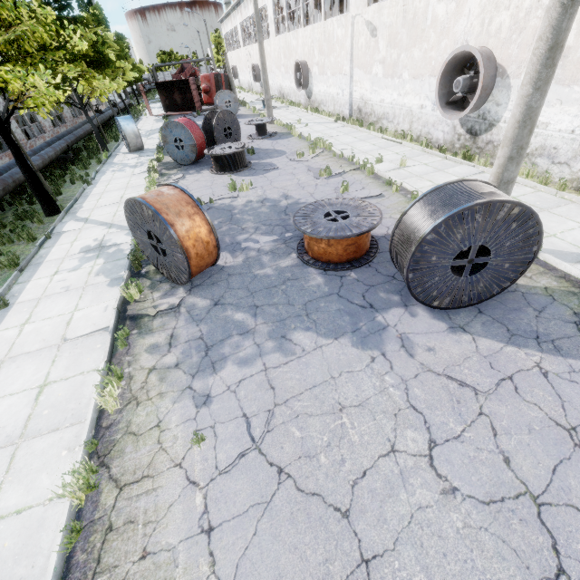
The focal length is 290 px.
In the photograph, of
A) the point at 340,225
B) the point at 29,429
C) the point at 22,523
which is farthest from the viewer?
the point at 340,225

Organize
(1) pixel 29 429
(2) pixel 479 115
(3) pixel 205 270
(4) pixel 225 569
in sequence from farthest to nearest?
(2) pixel 479 115, (3) pixel 205 270, (1) pixel 29 429, (4) pixel 225 569

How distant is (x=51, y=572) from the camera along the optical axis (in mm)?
2953

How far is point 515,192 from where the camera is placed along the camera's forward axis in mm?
8781

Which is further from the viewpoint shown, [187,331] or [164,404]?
[187,331]

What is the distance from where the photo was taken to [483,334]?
484 cm

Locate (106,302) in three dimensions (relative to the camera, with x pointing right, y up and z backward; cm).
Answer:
(-415, -28, -655)

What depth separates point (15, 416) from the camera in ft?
15.0

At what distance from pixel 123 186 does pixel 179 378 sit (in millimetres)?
12328

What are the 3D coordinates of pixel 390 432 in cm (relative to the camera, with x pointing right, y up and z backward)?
(131, -187, -379)

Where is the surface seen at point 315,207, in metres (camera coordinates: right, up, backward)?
(0.65, 2.07, -7.33)

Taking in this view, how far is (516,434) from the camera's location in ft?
11.9

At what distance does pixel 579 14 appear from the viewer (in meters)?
7.37

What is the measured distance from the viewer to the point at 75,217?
437 inches

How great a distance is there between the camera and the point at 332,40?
18.8m

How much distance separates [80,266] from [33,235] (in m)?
3.39

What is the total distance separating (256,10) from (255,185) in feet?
47.9

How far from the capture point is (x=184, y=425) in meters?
4.17

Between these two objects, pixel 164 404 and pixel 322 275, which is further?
pixel 322 275

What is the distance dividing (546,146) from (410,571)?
1146cm

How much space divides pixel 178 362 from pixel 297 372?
83.1 inches

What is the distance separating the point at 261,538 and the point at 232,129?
1734 cm
